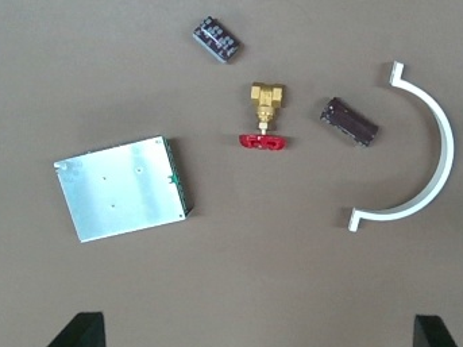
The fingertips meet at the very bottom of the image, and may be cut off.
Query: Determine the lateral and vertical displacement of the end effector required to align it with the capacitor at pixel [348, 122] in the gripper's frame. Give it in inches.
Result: right: 2.9 in; up: 2.0 in
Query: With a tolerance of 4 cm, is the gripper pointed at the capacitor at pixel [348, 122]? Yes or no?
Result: no
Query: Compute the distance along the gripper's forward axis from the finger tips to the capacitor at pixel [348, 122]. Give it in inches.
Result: 16.7 in
